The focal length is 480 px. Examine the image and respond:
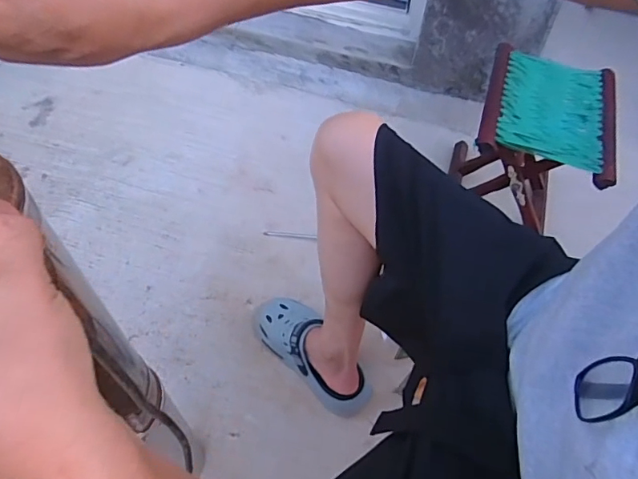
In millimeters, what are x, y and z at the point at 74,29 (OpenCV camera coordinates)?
(-115, -99, 224)

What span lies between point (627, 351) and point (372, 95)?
110.3cm

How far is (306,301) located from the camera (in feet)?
3.092

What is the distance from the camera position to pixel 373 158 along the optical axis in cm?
55.4

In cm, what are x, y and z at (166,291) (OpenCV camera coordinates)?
(-30.5, 10.5, 95.2)

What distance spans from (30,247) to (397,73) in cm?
118.2

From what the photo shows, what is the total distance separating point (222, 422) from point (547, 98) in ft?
2.765

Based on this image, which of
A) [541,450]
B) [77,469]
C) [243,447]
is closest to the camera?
[77,469]

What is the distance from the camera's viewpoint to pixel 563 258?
53.5cm

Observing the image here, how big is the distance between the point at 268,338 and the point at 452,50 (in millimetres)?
820

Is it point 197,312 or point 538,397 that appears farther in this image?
point 197,312

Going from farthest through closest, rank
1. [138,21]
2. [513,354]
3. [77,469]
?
[513,354]
[138,21]
[77,469]

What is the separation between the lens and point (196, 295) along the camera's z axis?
3.102ft

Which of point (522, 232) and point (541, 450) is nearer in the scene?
point (541, 450)

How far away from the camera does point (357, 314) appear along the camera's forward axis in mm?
702

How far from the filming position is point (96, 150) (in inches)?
43.29

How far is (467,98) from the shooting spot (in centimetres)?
124.1

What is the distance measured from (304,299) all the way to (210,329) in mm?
190

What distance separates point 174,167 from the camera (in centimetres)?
111.6

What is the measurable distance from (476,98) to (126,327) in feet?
3.261

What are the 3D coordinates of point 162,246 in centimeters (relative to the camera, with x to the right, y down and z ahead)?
(-33.1, 1.4, 100.8)

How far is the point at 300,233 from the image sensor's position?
1.029 m

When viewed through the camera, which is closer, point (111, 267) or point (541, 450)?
point (541, 450)
